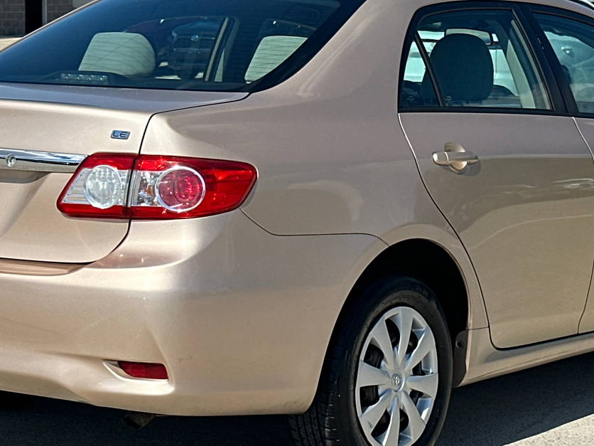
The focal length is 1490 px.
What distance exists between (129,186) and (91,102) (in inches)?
13.4

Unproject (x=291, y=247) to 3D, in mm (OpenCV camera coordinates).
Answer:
(-16, 71, 4398)

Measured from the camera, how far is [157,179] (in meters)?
4.22

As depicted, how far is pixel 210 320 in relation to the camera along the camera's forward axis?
4.24 m

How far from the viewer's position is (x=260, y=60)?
4843 mm

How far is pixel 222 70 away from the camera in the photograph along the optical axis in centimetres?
486

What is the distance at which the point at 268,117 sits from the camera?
4.47 metres

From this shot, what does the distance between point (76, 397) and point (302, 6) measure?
1646 mm

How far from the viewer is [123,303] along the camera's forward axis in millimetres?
4205

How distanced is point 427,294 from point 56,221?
129 cm

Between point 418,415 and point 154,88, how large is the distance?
54.0 inches

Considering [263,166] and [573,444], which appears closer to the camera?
[263,166]

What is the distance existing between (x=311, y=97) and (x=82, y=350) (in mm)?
1069

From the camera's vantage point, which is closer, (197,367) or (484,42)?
(197,367)

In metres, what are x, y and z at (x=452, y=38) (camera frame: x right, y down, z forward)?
(0.55, -0.66, 5.29)

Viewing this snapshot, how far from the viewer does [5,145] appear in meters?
4.38

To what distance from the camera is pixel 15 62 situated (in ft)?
17.0

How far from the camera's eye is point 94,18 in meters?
5.48

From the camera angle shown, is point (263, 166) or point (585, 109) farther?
point (585, 109)

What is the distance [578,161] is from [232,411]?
185 cm

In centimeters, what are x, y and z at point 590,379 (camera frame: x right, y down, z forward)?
(128, 68, 649)
